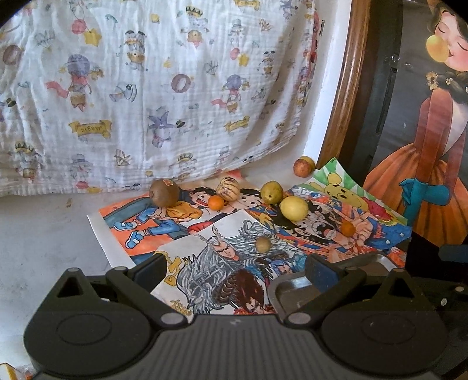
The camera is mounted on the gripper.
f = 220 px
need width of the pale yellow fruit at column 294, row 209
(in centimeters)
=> It's about 6.2 centimeters across.
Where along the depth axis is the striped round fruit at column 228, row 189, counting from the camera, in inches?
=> It's 18.4 inches away.
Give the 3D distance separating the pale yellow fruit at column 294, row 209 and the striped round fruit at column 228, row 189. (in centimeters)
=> Roughly 14.9 centimeters in a straight line.
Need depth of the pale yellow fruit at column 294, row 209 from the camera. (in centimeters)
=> 45.1 centimeters or so.
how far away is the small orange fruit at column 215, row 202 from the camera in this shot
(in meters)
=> Approximately 0.441 meters.
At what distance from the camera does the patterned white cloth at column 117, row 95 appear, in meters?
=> The patterned white cloth at column 117, row 95 sits about 0.274 meters away.
